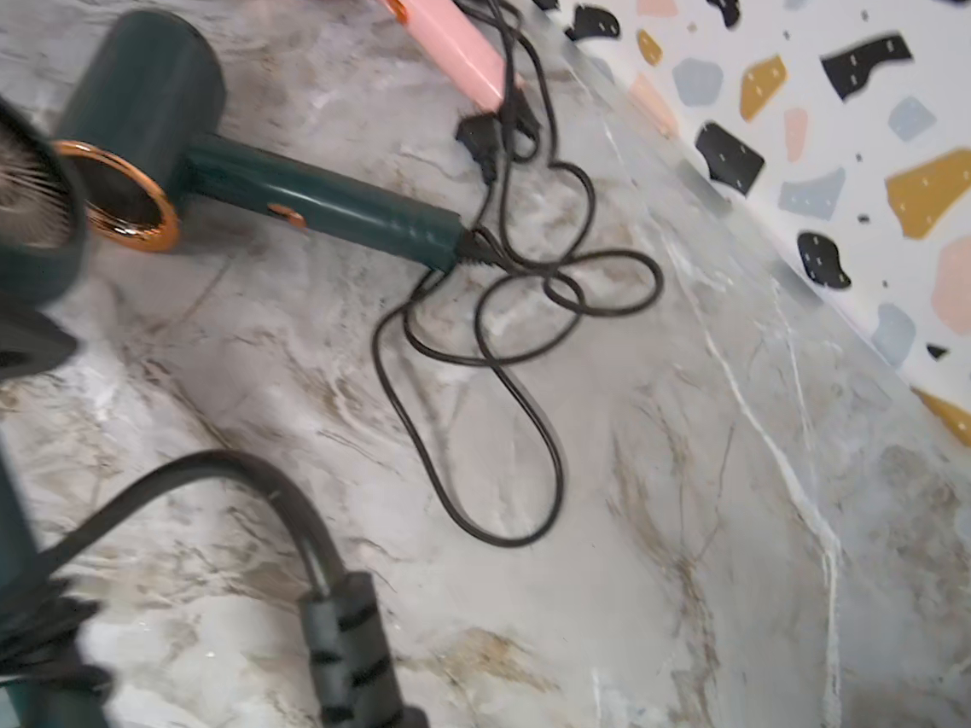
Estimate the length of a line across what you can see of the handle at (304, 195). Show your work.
Real size ≈ 16.3 cm
Edge pixels: (187, 158), (457, 244)
Size in the image = √((457 − 187)² + (244 − 158)²) = 283 px
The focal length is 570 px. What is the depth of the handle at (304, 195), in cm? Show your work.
Depth = focal length × real size ÷ size in the image = 570 × 16.3 ÷ 283 = 32.8 cm
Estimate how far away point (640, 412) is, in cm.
36.4
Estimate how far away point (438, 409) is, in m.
0.348
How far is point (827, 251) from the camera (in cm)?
41.9
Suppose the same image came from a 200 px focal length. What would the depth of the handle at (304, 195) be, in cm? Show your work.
Depth = focal length × real size ÷ size in the image = 200 × 16.3 ÷ 283 = 11.5 cm
